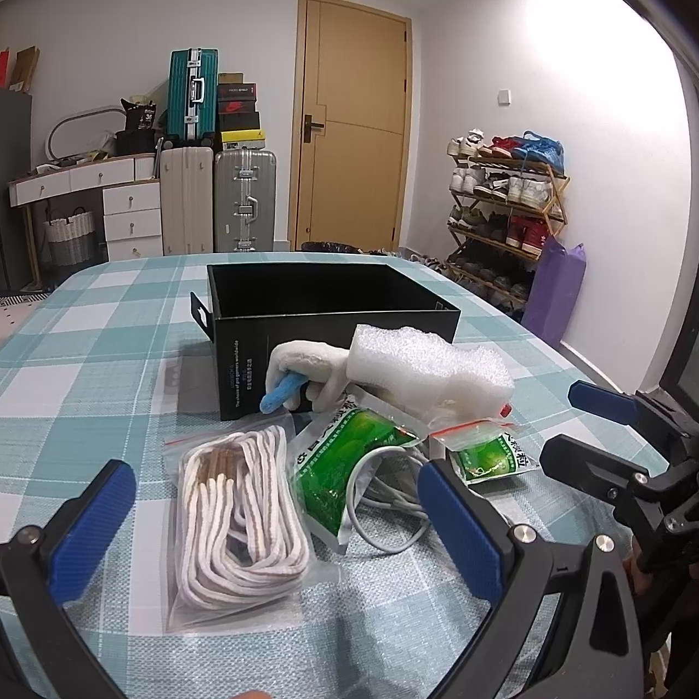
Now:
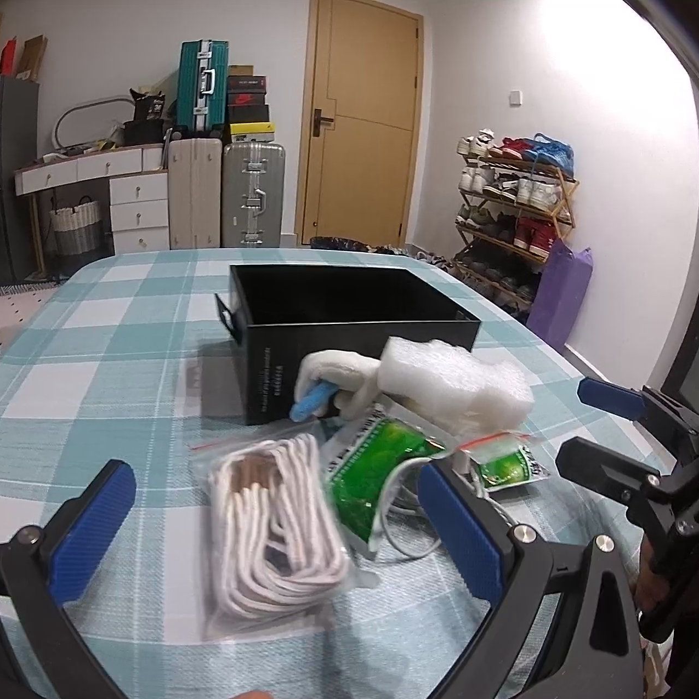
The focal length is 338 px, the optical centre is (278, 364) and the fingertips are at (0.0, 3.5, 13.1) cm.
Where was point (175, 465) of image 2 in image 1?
[148, 460]
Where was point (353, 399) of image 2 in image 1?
[324, 391]
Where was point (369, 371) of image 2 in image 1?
[338, 361]
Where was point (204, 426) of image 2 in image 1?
[180, 422]
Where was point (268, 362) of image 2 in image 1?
[238, 355]
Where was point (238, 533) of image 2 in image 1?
[200, 522]
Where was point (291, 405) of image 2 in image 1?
[261, 397]
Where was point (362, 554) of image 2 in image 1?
[332, 548]
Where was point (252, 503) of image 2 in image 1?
[217, 494]
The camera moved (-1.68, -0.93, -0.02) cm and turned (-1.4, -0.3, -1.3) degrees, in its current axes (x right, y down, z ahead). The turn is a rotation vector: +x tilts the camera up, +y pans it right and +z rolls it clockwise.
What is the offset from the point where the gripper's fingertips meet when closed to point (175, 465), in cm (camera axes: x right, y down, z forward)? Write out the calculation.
Match in image 1: (148, 460)
Lens distortion: too large to triangulate
Estimated depth ≈ 19.0 cm
Right of the camera ≈ -6.2 cm
Down from the camera ≈ 6.1 cm
From the fingertips = (right, down, depth) − fingertips = (-6.2, 6.1, 19.0) − (0.0, 3.5, 13.1) = (-6.2, 2.6, 5.9) cm
Between the fingers? no
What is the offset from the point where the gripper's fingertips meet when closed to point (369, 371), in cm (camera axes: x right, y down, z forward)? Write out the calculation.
Match in image 1: (338, 361)
Lens distortion: too large to triangulate
Estimated depth ≈ 18.0 cm
Right of the camera ≈ 5.0 cm
Down from the camera ≈ 0.4 cm
From the fingertips = (right, down, depth) − fingertips = (5.0, 0.4, 18.0) − (0.0, 3.5, 13.1) = (5.0, -3.1, 4.9) cm
Between the fingers? no
